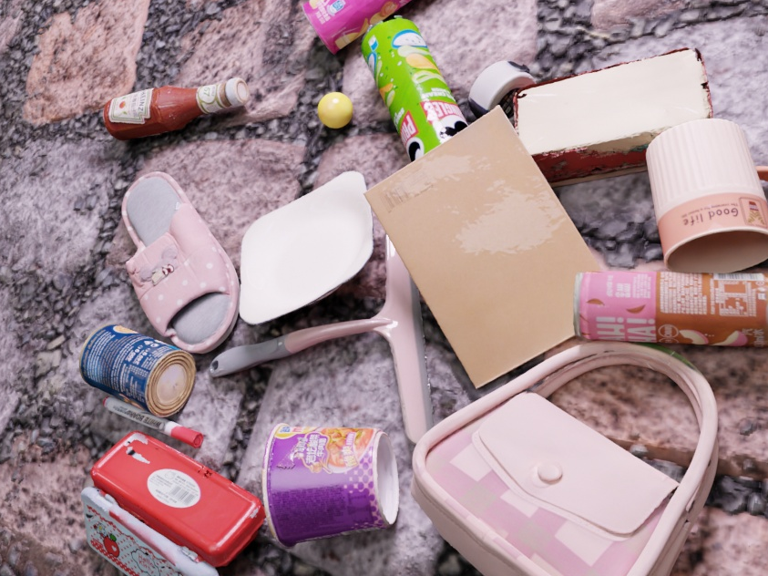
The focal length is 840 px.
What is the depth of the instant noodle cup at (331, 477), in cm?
74.0
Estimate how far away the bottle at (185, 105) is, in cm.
106.9
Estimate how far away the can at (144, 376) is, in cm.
91.6
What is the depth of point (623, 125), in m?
0.72
